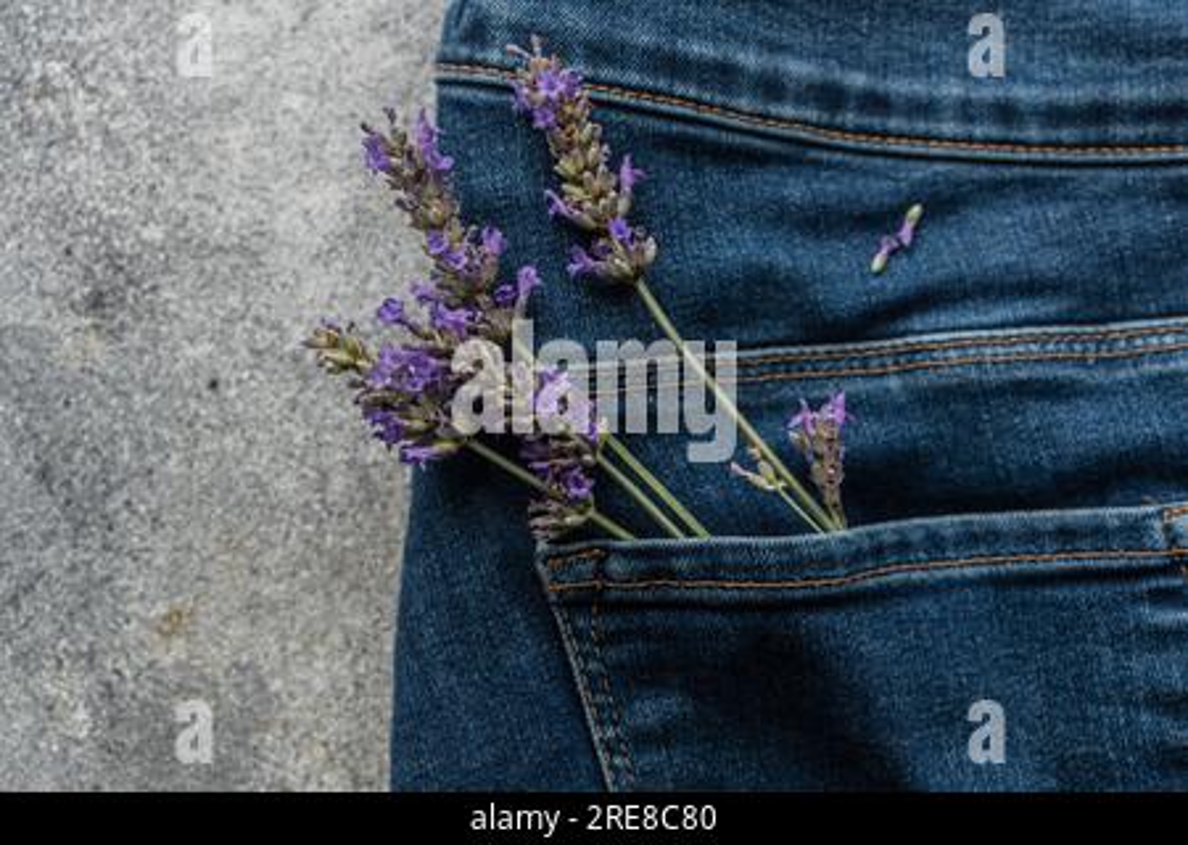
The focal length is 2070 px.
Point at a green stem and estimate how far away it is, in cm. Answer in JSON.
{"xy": [737, 418], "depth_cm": 45.7}
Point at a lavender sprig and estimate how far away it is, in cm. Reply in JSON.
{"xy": [619, 233], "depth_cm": 45.3}
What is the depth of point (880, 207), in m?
0.471
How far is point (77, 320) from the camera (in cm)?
52.5
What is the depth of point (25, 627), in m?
0.526
